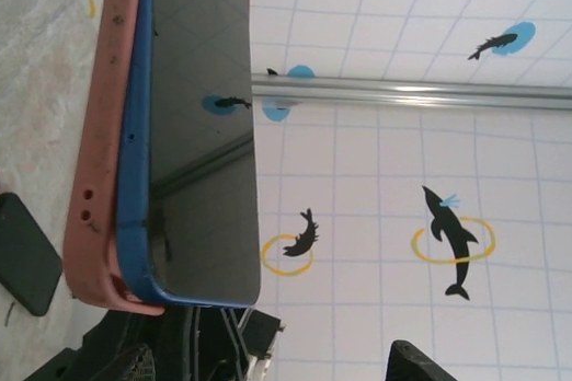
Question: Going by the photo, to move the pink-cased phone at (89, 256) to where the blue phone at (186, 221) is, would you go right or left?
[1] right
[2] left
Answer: 1

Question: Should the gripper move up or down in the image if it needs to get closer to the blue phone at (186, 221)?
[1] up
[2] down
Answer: 1

